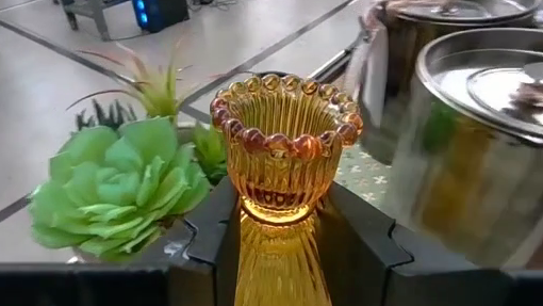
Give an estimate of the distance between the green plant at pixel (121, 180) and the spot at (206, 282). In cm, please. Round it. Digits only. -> 15
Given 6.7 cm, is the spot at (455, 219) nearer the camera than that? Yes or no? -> No.
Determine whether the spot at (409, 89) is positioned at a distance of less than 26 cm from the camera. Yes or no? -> Yes.
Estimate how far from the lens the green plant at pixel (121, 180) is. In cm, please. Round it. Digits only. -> 19
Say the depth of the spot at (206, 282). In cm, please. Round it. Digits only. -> 5
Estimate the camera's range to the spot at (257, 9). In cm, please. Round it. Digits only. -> 359
